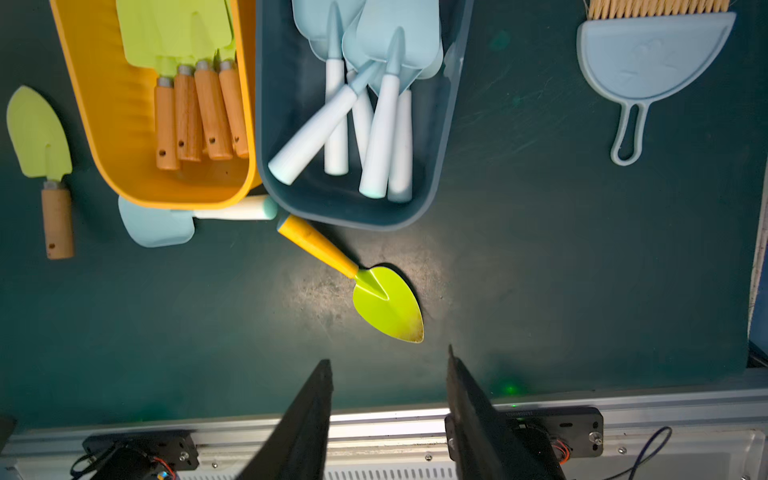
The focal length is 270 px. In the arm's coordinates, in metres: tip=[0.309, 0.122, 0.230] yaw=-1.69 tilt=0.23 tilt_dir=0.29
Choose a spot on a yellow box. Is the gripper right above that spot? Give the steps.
Yellow box: pixel (113, 87)
Spot straight below the gripper: (407, 223)
Gap right in the picture ≈ -0.291 m
Gap up in the picture ≈ 0.130 m
Picture right, in the arm's axes = (cos(yaw), sin(yaw)) = (cos(-1.69), sin(-1.69)) = (-0.119, -0.993)
Picture up, in the arm's axes = (-sin(yaw), cos(yaw)) = (0.993, -0.119)
Move = gap right × picture right + gap up × picture up = -0.291 × (-0.119, -0.993) + 0.130 × (0.993, -0.119) = (0.164, 0.273) m
Goal = tip + move = (0.309, 0.122) + (0.164, 0.273) = (0.473, 0.395) m
Distance to move = √(0.164² + 0.273²) = 0.318 m
Lined up (within 0.02 m)? 0.318 ≥ 0.02, so no
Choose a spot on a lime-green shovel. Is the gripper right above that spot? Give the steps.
Lime-green shovel: pixel (385, 302)
Spot straight below the gripper: (407, 223)
Gap right in the picture ≈ -0.025 m
Gap up in the picture ≈ -0.095 m
Picture right, in the arm's axes = (cos(yaw), sin(yaw)) = (cos(-1.69), sin(-1.69)) = (-0.119, -0.993)
Picture up, in the arm's axes = (-sin(yaw), cos(yaw)) = (0.993, -0.119)
Move = gap right × picture right + gap up × picture up = -0.025 × (-0.119, -0.993) + (-0.095) × (0.993, -0.119) = (-0.091, 0.036) m
Goal = tip + move = (0.309, 0.122) + (-0.091, 0.036) = (0.218, 0.158) m
Distance to move = √((-0.091)² + 0.036²) = 0.098 m
Lined up (within 0.02 m)? 0.098 ≥ 0.02, so no
